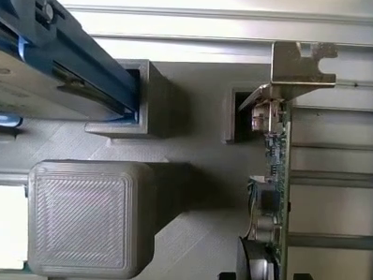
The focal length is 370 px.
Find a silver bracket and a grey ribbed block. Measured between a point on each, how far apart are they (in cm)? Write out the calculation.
Silver bracket: at (300, 64), depth ≈ 10.3 cm
Grey ribbed block: at (90, 218), depth ≈ 8.6 cm
Gap in the image plane ≈ 6.7 cm
Depth gap = 10.3 - 8.6 = 1.7 cm
Straight-line distance = √(gap in the image plane² + depth gap²) = √(6.7² + 1.7²) = 6.9 cm
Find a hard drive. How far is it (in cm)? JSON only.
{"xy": [1, 54], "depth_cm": 9.8}
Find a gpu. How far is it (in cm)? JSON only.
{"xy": [281, 185], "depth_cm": 15.2}
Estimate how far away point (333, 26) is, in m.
0.23
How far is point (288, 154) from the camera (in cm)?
14.6
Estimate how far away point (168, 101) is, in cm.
22.0
